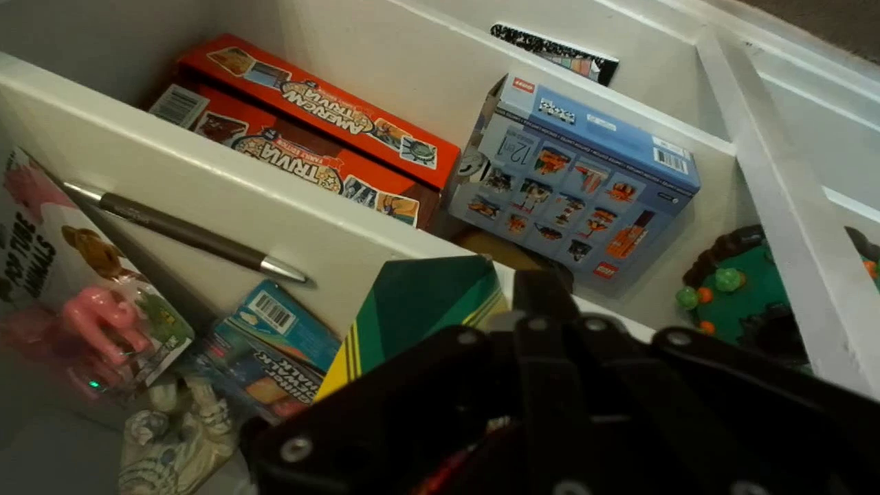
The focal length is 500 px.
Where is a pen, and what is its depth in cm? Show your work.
Pixel: (185, 229)
Endpoints: (62, 184), (315, 284)
Size in the image = sqrt((315 - 62)**2 + (284 - 184)**2) = 272 px
True size ~ 14.0 cm
Depth = focal length * true size / size in the image = 500 * 14.0 / 272 = 25.7 cm
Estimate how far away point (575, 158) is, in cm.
43.3
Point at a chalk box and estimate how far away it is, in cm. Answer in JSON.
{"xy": [275, 350], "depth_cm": 27.8}
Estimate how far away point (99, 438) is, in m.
0.507
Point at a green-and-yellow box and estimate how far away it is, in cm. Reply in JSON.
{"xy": [420, 309], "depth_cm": 21.6}
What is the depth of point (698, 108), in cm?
71.4
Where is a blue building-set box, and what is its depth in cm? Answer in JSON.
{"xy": [570, 185], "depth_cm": 45.1}
